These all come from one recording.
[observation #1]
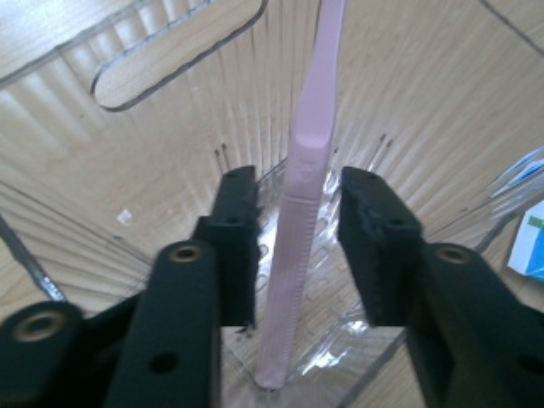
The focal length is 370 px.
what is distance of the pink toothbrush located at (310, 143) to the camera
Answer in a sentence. The pink toothbrush located at (310, 143) lies at roughly 9.5 cm from the camera.
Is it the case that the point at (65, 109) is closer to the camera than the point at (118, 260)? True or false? False.
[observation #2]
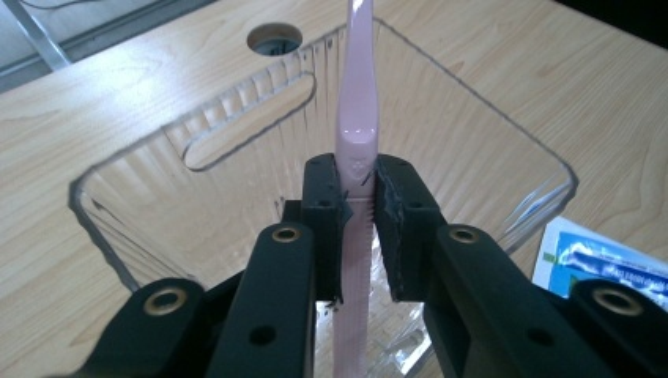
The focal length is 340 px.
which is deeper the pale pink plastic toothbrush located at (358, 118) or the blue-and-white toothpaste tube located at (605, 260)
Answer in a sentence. Comparing how far the pale pink plastic toothbrush located at (358, 118) and the blue-and-white toothpaste tube located at (605, 260) are from the camera, the farther is the blue-and-white toothpaste tube.
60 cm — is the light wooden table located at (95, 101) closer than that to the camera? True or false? True.
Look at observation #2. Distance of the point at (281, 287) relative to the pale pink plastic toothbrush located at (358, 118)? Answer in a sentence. The actual distance between the pale pink plastic toothbrush located at (358, 118) and the point at (281, 287) is close to 5.0 cm.
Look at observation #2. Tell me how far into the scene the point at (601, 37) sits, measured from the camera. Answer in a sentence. From where the picture was taken, the point at (601, 37) is about 31.5 cm away.
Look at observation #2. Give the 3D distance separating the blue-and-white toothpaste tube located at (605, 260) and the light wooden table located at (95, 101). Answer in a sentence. The vector from the blue-and-white toothpaste tube located at (605, 260) to the light wooden table located at (95, 101) has a length of 35.0 cm.
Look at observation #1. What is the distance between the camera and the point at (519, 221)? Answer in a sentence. The image puts the point at (519, 221) at a depth of 18.2 cm.
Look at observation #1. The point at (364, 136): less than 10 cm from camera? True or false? False.
